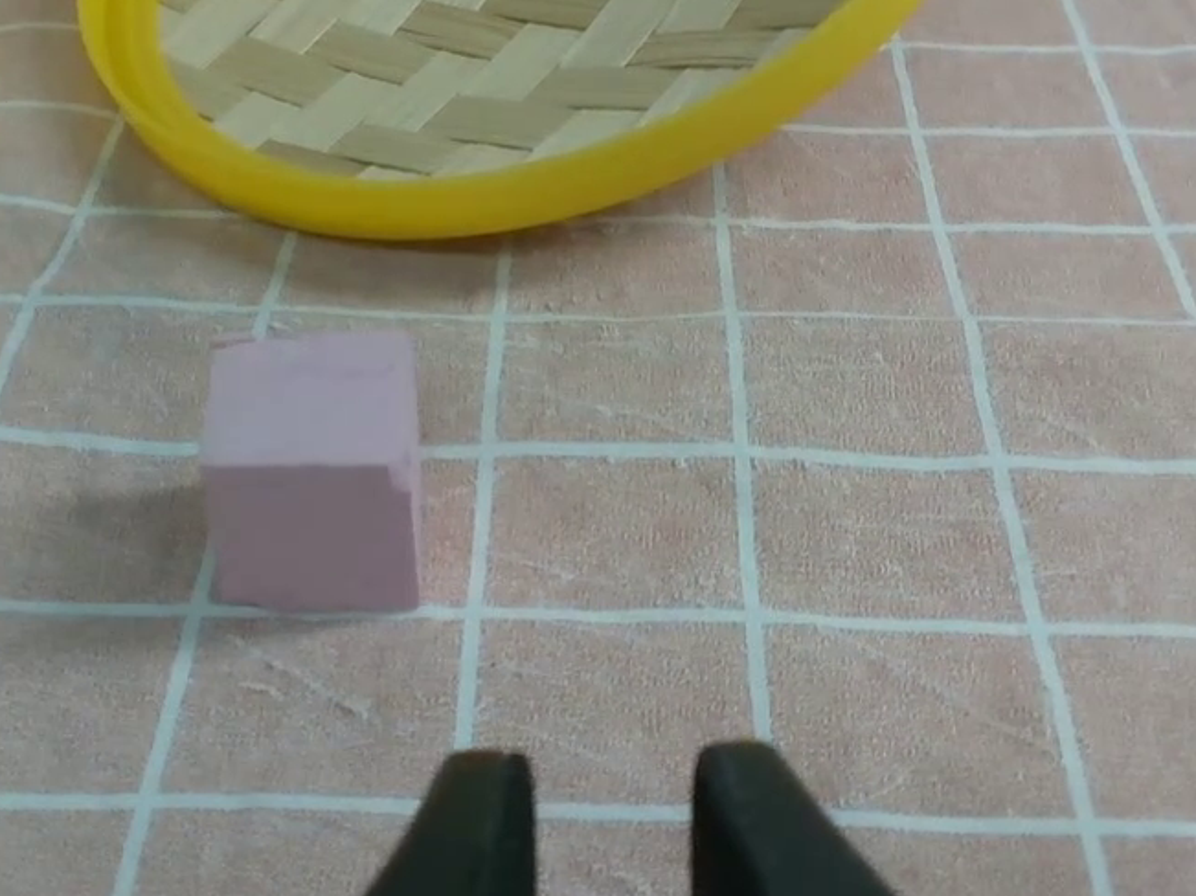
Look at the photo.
Q: I need the width of the pink cube at (x=313, y=454).
A: About 3.4 cm.
Q: From the camera, how far is the pink cube at (x=313, y=454)?
A: About 26.5 cm.
